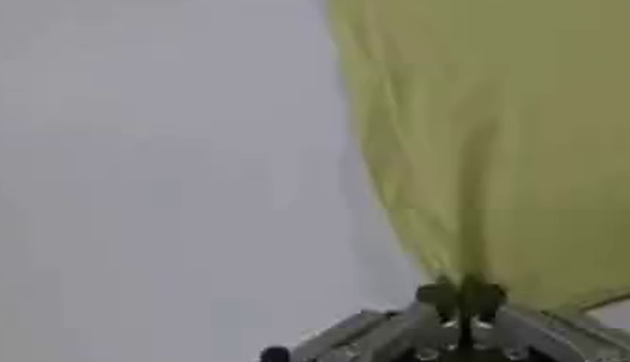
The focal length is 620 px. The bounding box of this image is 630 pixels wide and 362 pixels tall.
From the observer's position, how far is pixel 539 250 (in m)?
0.238

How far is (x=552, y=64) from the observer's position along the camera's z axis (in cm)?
33.2

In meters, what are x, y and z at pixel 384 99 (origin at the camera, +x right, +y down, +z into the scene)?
(0.038, -0.044, 0.332)

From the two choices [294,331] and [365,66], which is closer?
[294,331]

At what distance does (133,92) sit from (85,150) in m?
0.055

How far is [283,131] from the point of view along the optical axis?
1.088 feet

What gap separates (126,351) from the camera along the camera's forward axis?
9.69 inches

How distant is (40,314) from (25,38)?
27.3 cm

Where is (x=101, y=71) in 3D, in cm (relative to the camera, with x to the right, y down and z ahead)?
(-13.2, -7.0, 41.5)

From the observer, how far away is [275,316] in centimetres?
24.4

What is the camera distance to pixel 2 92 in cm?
41.6

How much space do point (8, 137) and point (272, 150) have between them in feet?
0.512

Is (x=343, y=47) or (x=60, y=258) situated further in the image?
(x=343, y=47)

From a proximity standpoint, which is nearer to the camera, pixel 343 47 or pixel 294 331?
pixel 294 331

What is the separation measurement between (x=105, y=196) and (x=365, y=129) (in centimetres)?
12.9

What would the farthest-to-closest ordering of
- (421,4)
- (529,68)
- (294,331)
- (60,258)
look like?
1. (421,4)
2. (529,68)
3. (60,258)
4. (294,331)

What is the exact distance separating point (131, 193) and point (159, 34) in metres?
0.168

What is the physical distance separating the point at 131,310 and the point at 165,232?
0.137 ft

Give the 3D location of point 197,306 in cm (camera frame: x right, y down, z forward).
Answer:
(-4.4, 4.9, 25.5)

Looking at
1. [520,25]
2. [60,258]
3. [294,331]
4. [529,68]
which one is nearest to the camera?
[294,331]

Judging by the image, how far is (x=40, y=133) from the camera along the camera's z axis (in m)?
0.371

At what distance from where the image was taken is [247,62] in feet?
1.290

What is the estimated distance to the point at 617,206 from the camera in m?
0.245
